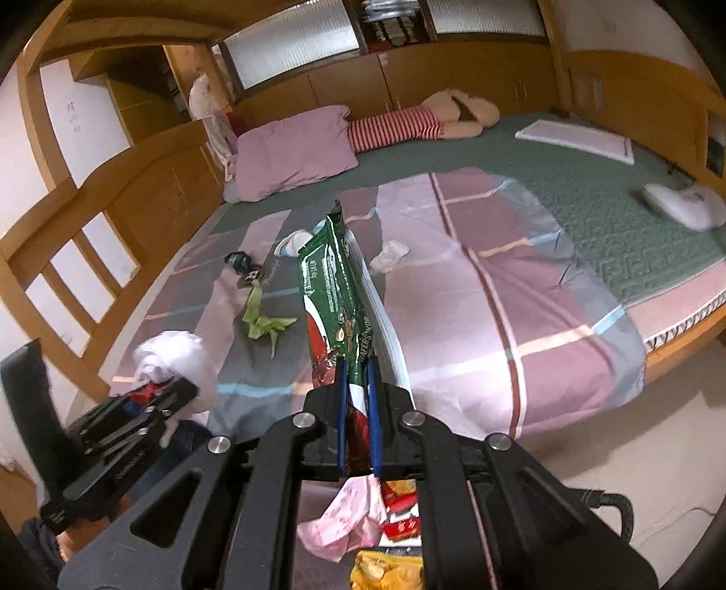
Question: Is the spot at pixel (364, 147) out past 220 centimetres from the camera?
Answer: No

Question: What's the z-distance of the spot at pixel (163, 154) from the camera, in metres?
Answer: 0.755 metres

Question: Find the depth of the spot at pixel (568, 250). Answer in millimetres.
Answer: 357 millimetres

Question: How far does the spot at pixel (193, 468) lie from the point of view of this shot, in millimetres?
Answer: 53 millimetres

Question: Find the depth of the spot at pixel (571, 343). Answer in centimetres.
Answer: 26.2 centimetres

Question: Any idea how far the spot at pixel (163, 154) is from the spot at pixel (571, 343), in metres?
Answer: 1.250 metres

